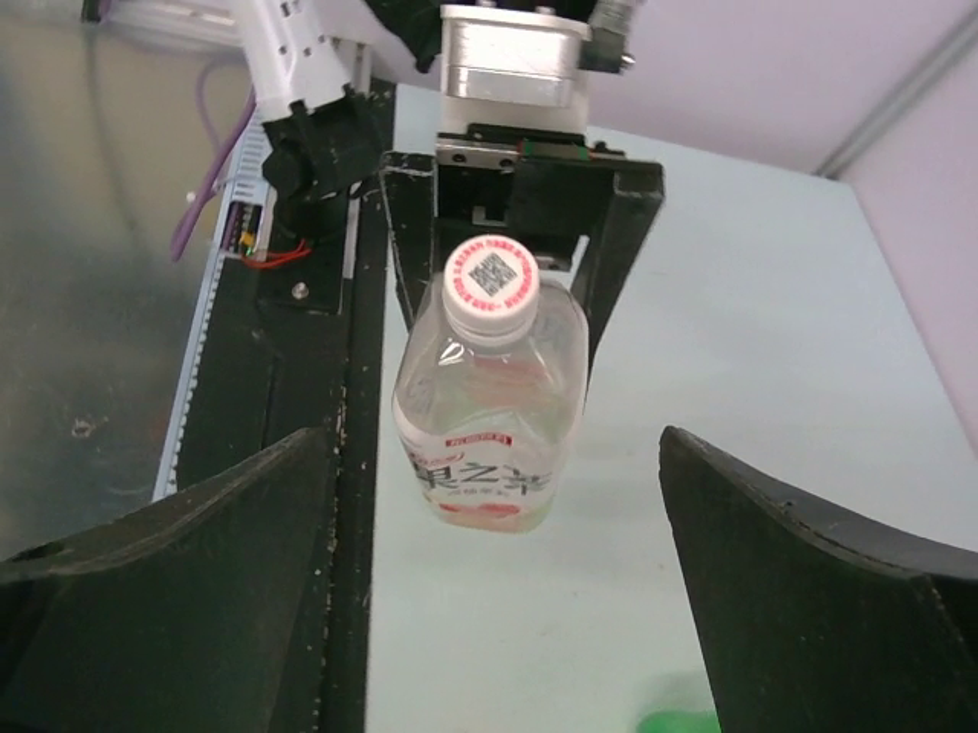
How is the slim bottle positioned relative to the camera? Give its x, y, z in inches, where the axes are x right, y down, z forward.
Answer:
-0.1, 0.2, 8.0
